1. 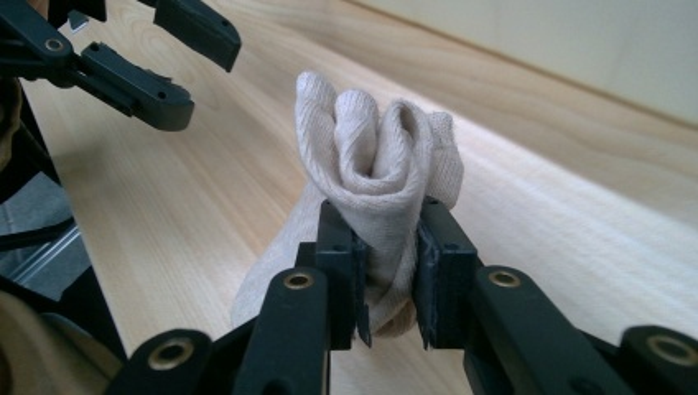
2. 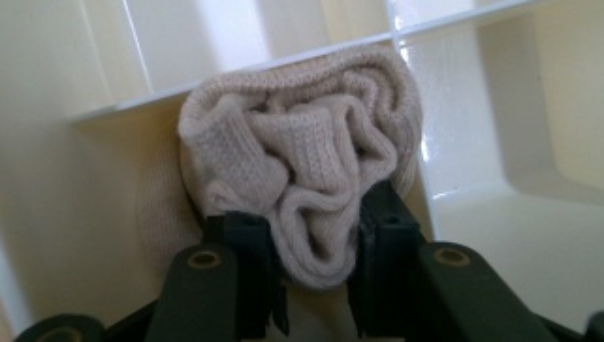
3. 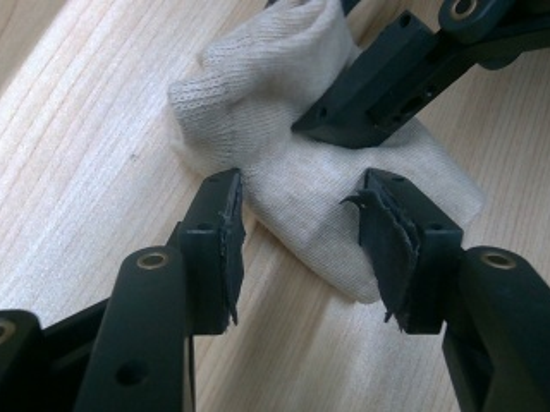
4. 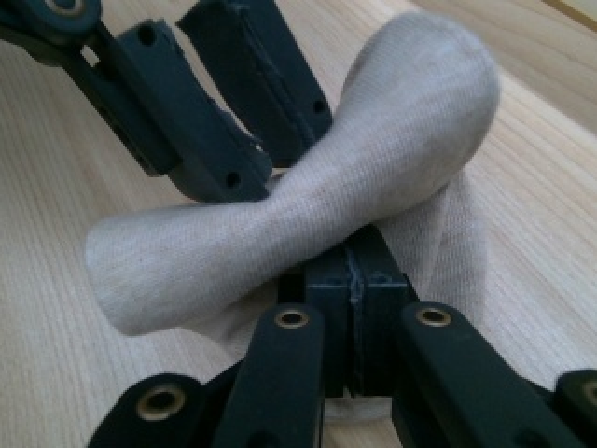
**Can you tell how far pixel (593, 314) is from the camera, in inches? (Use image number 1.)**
5.1 inches.

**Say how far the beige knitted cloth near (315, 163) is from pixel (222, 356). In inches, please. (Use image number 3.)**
Around 2.5 inches, point to point.

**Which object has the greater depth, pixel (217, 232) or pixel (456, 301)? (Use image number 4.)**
Probably pixel (456, 301).

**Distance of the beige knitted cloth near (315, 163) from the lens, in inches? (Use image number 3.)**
Roughly 4.1 inches.

